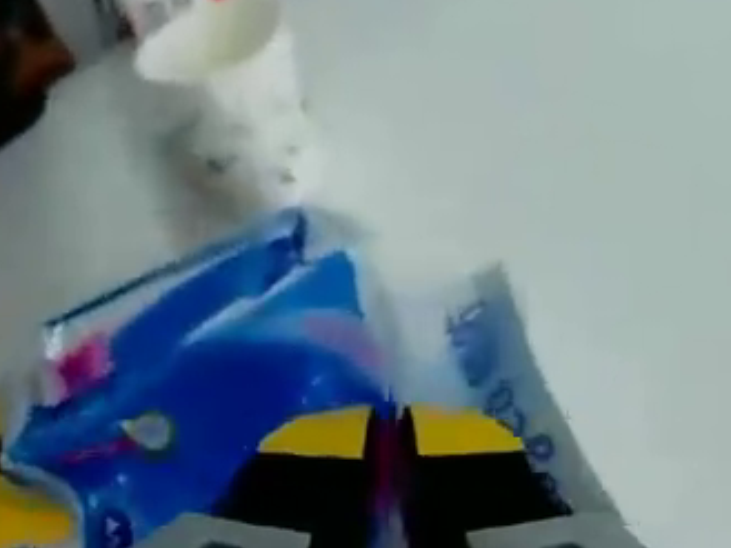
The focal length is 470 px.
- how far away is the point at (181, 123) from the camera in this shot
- Around 16.0 centimeters.
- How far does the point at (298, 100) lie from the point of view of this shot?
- Around 17.4 centimeters.
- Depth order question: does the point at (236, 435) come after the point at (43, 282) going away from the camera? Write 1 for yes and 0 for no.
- 0
